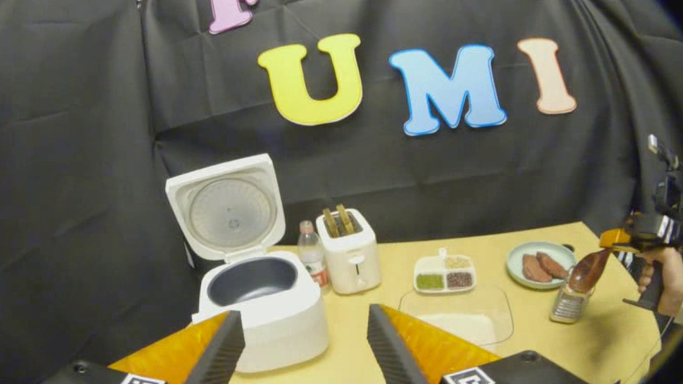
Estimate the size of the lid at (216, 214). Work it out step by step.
True span: about 25.3 cm
Endpoints: (179, 224), (280, 197)
Span in the image = sqrt((280 - 179)^2 + (224 - 197)^2) = 105 px
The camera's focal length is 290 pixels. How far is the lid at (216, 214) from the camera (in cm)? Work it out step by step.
Distance from the camera = focal length * true span / span in the image = 290 * 25.3 / 105 = 69.9 cm
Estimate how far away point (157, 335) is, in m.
0.883
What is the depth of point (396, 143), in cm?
90.8
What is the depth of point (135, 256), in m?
0.909
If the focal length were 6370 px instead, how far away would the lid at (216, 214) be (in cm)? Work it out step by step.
Distance from the camera = focal length * true span / span in the image = 6370 * 25.3 / 105 = 1534.9 cm
